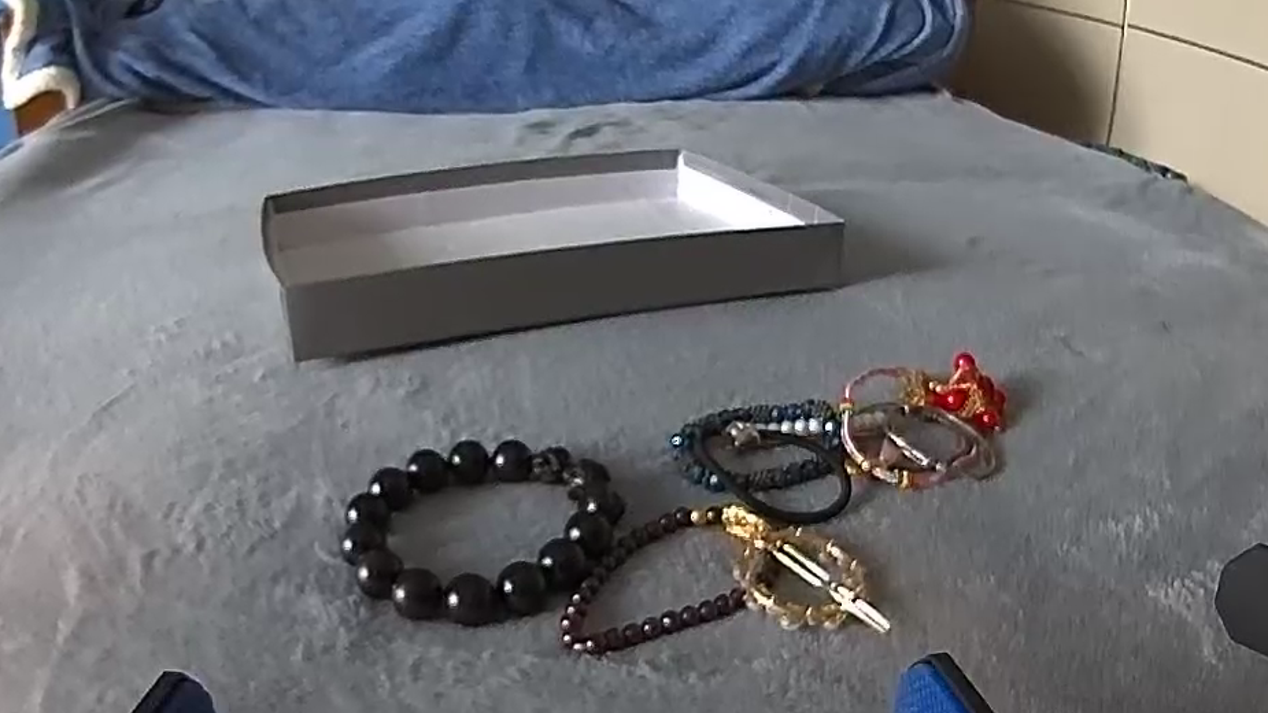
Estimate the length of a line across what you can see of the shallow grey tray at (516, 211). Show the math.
Actual size ≈ 31.3 cm
Opposite edges: (277, 278), (811, 203)
Size in the image = √((811 - 277)² + (278 - 203)²) = 539 px
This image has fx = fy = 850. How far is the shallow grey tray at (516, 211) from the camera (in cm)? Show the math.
Distance from the camera = focal length · actual size / size in the image = 850 · 31.3 / 539 = 49.4 cm
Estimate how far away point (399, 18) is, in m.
1.033
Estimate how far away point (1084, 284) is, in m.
0.464
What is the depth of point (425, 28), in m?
1.024
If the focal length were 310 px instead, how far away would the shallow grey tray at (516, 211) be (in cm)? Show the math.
Distance from the camera = focal length · actual size / size in the image = 310 · 31.3 / 539 = 18.0 cm
